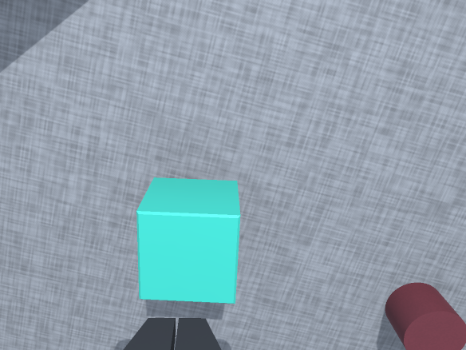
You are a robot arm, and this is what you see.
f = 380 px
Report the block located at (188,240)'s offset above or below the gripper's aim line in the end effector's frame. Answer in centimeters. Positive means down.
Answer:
-0.7
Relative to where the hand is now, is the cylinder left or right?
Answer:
right
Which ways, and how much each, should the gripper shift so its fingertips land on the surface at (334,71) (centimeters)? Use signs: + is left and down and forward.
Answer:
-6.1, -6.4, 7.3
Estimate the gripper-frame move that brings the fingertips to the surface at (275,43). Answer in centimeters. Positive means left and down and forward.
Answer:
-3.6, -7.6, 7.4
